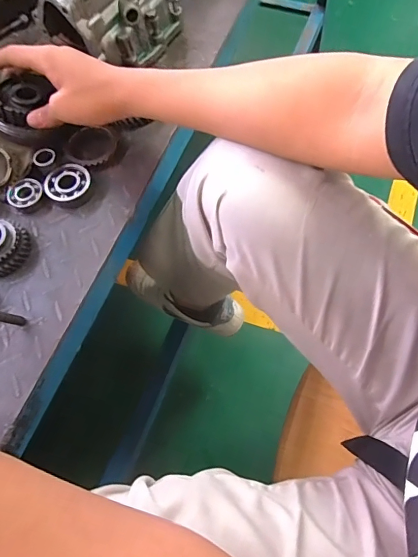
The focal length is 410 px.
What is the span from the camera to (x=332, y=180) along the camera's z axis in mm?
390

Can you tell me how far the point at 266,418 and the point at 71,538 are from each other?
2.610 feet

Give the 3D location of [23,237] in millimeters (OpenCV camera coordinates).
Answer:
(-197, -43, 464)

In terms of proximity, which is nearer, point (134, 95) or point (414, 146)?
point (414, 146)

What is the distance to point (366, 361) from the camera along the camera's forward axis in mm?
419

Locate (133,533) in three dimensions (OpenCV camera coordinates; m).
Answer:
(-0.042, 0.146, 0.230)

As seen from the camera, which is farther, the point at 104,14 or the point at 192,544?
the point at 104,14

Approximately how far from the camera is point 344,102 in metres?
0.32

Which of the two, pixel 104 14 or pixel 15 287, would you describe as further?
pixel 104 14

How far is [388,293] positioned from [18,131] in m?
0.45

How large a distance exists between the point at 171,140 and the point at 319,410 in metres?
0.44

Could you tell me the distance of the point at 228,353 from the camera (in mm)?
992

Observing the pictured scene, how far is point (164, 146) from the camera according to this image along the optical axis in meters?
0.51

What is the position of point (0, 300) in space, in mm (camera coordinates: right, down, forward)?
(-213, 24, 447)

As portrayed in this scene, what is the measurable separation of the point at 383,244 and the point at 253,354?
0.64 meters

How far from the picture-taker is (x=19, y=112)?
0.49m

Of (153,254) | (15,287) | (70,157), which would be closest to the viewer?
(15,287)

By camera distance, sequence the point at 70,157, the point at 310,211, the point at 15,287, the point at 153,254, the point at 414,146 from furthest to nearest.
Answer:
the point at 153,254 → the point at 70,157 → the point at 15,287 → the point at 310,211 → the point at 414,146

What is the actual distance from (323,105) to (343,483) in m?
0.38

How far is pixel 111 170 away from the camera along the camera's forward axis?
0.50 m

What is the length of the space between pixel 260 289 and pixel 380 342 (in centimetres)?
13.9

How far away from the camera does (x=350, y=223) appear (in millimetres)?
382

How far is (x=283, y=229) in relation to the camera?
0.38 m
